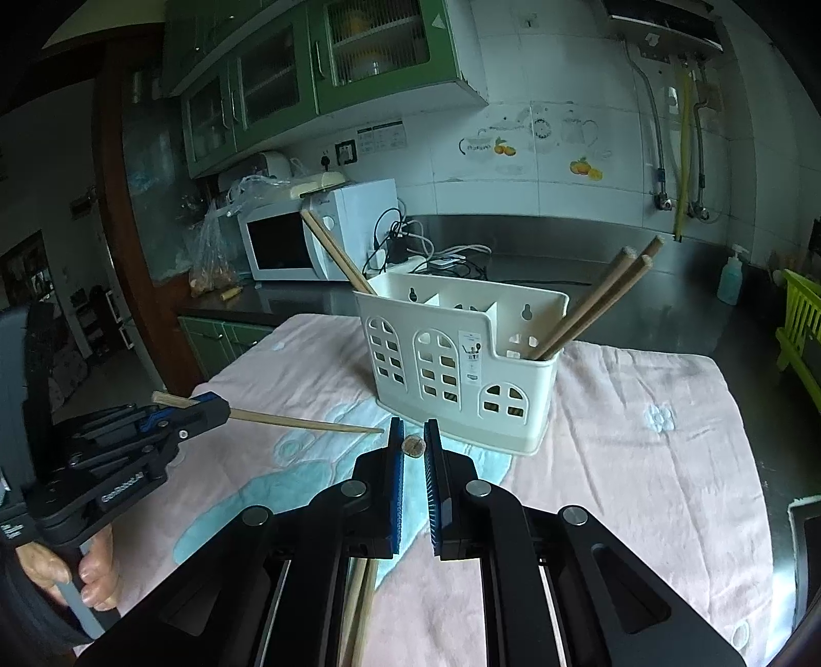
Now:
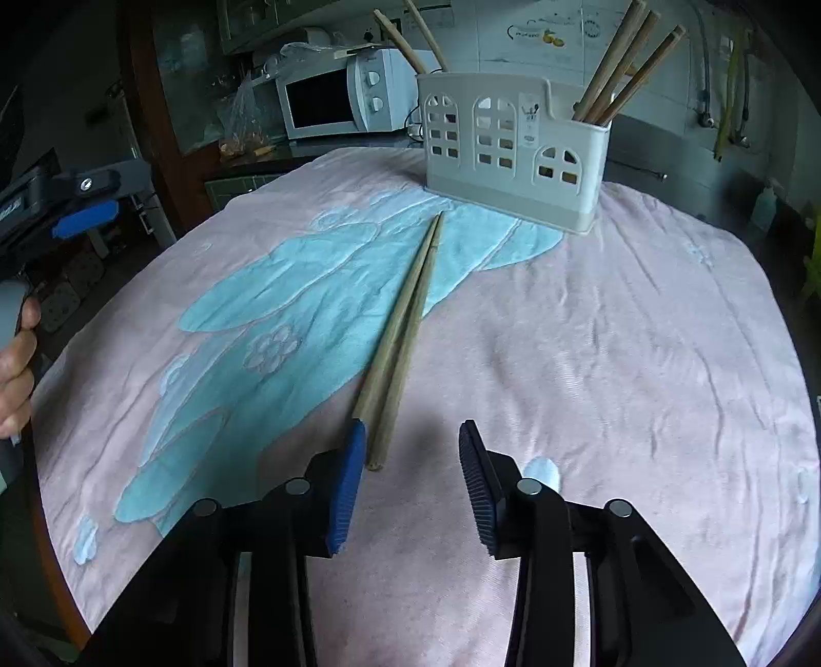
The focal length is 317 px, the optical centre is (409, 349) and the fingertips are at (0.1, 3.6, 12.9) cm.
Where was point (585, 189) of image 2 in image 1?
[532, 420]
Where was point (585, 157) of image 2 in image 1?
[531, 393]
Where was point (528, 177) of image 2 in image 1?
[474, 411]
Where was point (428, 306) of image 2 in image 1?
[379, 578]
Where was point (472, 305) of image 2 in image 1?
[416, 576]
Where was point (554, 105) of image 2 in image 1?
[499, 334]
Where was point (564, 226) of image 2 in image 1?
[512, 450]
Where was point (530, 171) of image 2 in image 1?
[476, 406]
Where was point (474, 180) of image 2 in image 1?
[422, 406]
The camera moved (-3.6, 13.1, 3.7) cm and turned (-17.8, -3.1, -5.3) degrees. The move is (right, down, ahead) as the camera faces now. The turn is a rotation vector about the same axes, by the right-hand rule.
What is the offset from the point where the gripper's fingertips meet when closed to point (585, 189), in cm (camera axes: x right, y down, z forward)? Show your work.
In image 1: (532, 420)
Lens distortion: too large to triangulate
Depth by eye ≈ 21.9 cm
Right of the camera ≈ 15.3 cm
Down from the camera ≈ -13.9 cm
Offset = (right, down, depth) − fingertips = (15.3, -13.9, 21.9) − (0.1, 3.6, 12.9) = (15.2, -17.5, 9.0) cm
Between the fingers? no
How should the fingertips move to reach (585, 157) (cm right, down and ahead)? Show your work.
In image 1: (531, 393)
Lens distortion: too large to triangulate
Depth by eye ≈ 19.8 cm
Right of the camera ≈ 14.8 cm
Down from the camera ≈ -16.1 cm
Offset = (right, down, depth) − fingertips = (14.8, -16.1, 19.8) − (0.1, 3.6, 12.9) = (14.7, -19.7, 6.9) cm
Between the fingers? no
